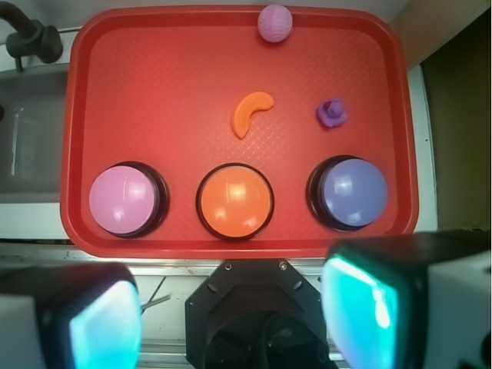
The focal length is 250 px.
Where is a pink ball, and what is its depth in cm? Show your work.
Position in the image: (274, 21)
Edge pixels: (257, 23), (292, 23)
Size in the image = 292 - 257 = 35 px
Actual size ~ 4.1 cm
Depth = focal length * actual size / size in the image = 250 * 4.1 / 35 = 29.3 cm
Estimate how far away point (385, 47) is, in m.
0.303
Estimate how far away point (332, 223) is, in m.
0.274
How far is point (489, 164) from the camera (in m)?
0.231
